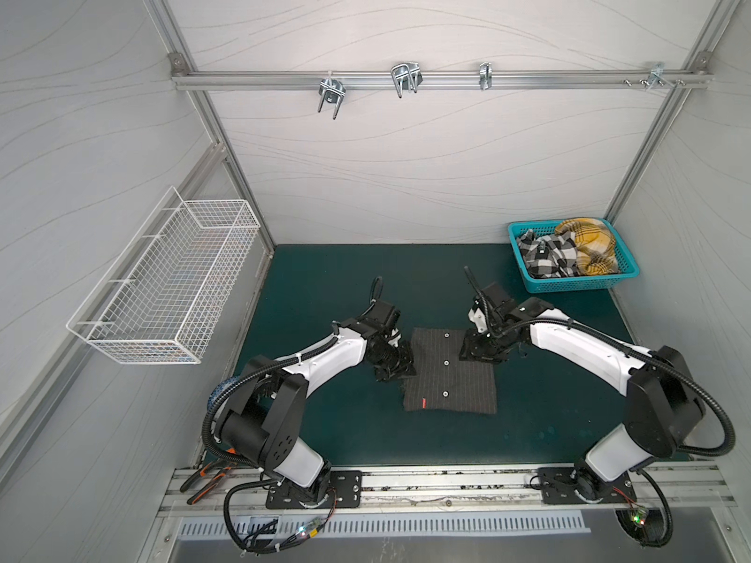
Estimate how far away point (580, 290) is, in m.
1.093
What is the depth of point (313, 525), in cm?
69.4
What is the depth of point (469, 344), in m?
0.766
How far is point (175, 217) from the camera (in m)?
0.752
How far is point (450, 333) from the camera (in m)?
0.978
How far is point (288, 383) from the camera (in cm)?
46.0
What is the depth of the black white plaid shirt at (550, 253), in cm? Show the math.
Edge pixels: (521, 253), (578, 253)
Actual size ≈ 18.1 cm
Apparent size = 578 - 521 = 57 px
Focal length ≈ 340 px
Distance from the camera = focal length * actual size / apparent size = 340 * 18.1 / 57 = 108.0 cm
